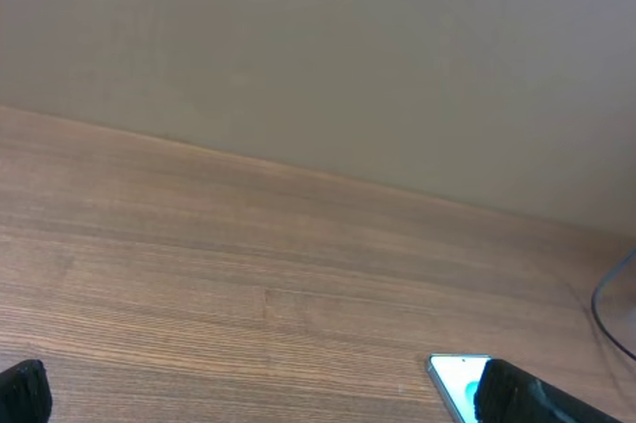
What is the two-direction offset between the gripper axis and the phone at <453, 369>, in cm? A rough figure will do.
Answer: 15 right, 19 down
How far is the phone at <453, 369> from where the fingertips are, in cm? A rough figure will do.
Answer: 32
